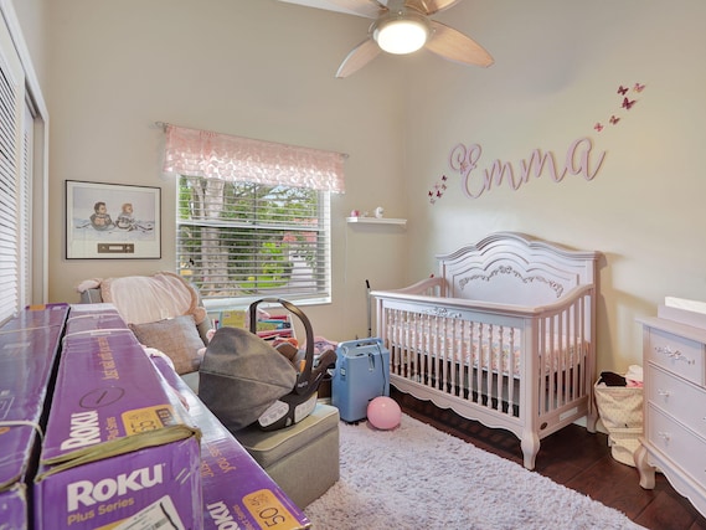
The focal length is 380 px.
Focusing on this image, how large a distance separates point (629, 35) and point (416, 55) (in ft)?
6.54

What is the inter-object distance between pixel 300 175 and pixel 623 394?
8.87 feet

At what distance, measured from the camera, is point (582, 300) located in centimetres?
230

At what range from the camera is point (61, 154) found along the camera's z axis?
248cm

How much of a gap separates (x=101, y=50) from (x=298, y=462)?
285cm

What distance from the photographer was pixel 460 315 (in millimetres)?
2254

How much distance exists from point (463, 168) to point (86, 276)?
9.61 ft

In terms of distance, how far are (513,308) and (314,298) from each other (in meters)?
1.95

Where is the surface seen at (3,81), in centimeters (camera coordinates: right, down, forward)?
(-118, -62, 134)

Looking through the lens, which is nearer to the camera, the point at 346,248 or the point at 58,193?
the point at 58,193

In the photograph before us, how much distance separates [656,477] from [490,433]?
821 mm

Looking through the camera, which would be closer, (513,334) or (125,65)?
(513,334)

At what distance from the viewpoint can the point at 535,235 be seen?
2.70 m

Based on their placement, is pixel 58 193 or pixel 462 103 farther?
pixel 462 103

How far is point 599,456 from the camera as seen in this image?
6.60 ft

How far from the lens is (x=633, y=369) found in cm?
212

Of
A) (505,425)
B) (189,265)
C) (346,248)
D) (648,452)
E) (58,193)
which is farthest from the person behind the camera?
(346,248)

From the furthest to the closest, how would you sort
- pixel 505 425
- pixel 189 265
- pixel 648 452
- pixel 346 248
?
pixel 346 248 > pixel 189 265 > pixel 505 425 > pixel 648 452

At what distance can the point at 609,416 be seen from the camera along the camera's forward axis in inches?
78.8

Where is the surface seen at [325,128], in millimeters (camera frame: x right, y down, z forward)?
(-242, -1235, 3459)

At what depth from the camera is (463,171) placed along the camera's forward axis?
10.7 ft

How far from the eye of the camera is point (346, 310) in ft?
11.8

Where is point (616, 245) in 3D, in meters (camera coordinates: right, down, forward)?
(1.61, -0.12, 2.26)
